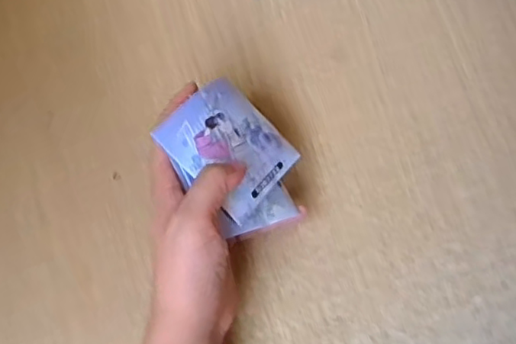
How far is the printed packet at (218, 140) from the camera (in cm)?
43.3
